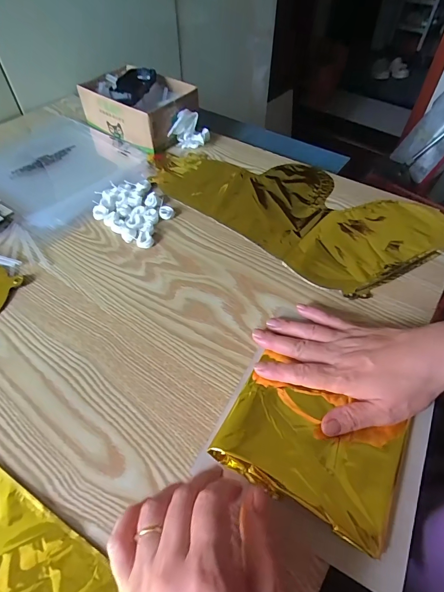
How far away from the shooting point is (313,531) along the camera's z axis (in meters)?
0.255

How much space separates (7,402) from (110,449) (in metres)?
0.113

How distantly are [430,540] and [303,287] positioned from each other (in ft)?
0.822

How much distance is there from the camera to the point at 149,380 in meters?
0.334

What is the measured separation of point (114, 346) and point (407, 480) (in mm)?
285

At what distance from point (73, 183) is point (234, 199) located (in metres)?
0.263

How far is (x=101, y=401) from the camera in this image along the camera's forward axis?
1.056ft

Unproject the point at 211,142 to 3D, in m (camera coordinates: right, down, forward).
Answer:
(-0.020, -0.283, 0.624)

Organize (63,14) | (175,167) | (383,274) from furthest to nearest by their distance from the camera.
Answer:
(63,14) → (175,167) → (383,274)

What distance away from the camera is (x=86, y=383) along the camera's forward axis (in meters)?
0.333

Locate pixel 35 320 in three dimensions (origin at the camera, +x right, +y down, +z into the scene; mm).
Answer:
(-207, 27, 381)

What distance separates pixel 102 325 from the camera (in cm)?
37.5

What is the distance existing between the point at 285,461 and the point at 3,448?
239 millimetres

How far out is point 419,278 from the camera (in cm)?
41.5

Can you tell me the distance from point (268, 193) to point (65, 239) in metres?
0.297

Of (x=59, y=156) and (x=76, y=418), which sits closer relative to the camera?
(x=76, y=418)

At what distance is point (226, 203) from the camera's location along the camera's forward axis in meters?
0.499

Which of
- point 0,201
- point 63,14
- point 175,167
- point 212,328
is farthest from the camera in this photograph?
point 63,14

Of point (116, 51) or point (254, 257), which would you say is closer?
point (254, 257)

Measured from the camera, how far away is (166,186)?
52.7cm

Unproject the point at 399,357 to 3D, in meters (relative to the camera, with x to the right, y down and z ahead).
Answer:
(0.151, 0.052, 0.291)

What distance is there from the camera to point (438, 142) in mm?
1838
